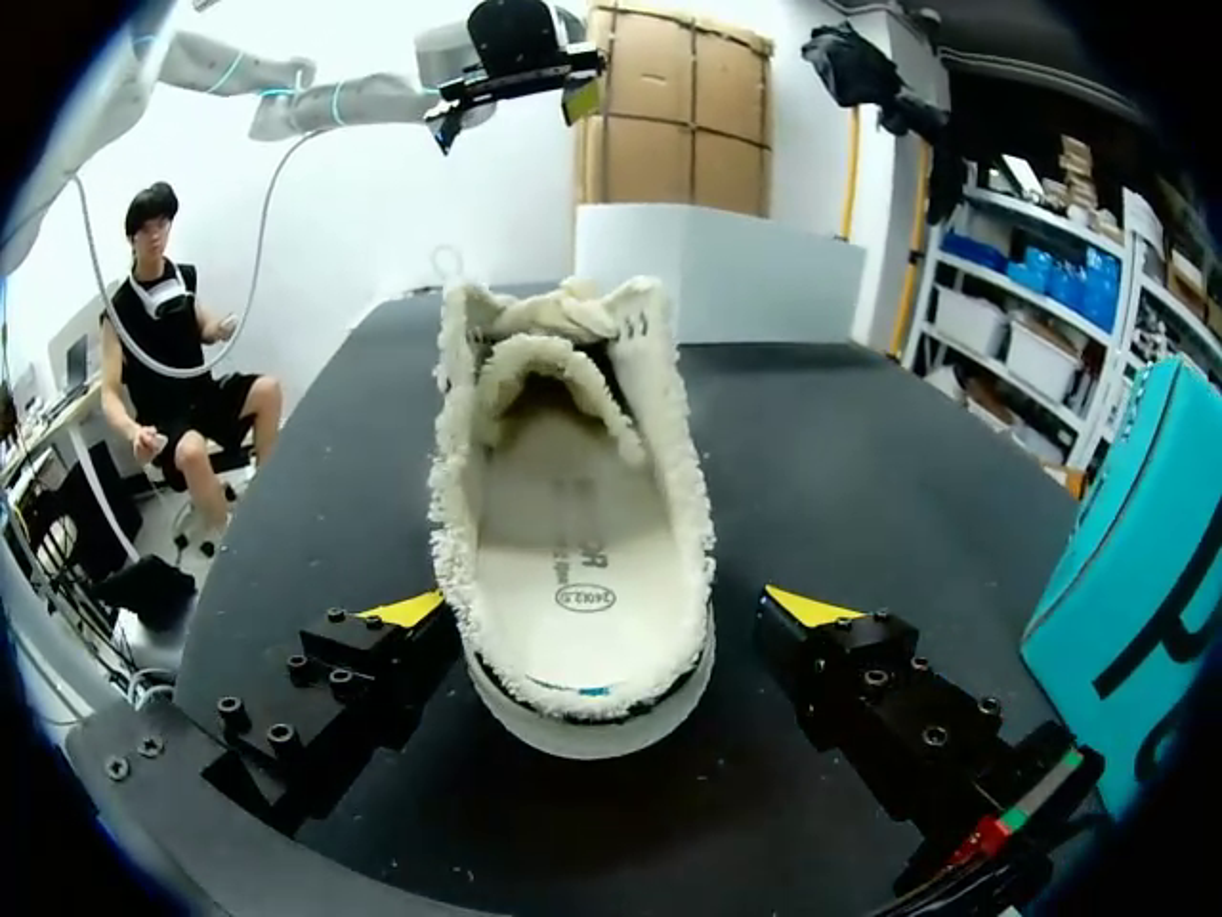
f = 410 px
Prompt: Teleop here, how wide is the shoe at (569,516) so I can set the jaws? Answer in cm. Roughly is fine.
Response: Looks like 8 centimetres.

